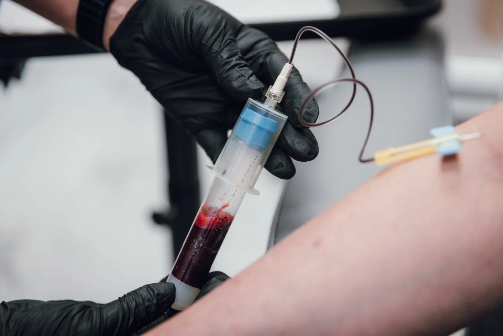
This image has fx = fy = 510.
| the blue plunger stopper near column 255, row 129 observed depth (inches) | 12.4 |
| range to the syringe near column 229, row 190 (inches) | 13.1 |
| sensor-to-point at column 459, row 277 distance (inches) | 10.0 |
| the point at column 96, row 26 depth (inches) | 16.1 |
